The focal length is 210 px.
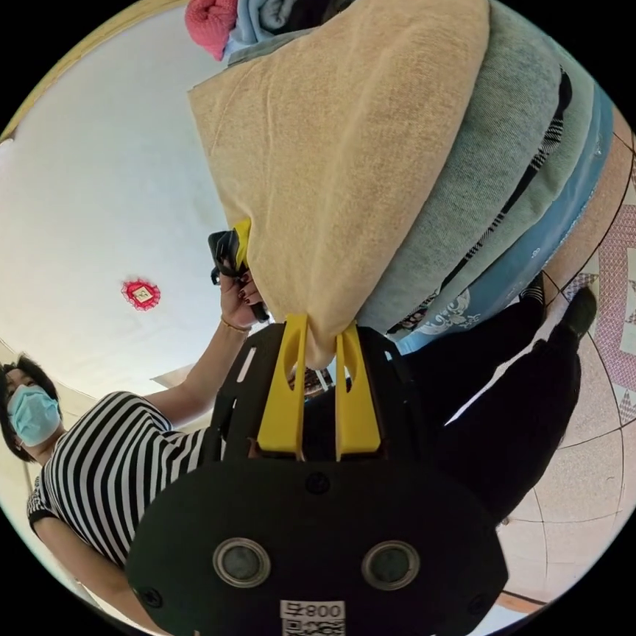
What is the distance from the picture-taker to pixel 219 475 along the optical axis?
43 mm

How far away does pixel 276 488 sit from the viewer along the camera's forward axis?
42 millimetres

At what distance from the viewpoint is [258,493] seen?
1.58 inches

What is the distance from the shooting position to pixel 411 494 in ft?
0.129

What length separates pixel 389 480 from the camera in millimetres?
43

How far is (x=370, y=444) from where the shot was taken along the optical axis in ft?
0.194

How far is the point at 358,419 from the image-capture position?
0.067 m

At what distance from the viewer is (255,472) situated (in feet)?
0.147

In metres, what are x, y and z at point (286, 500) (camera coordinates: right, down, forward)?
(-0.008, 0.045, 0.039)

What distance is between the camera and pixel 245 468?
45mm
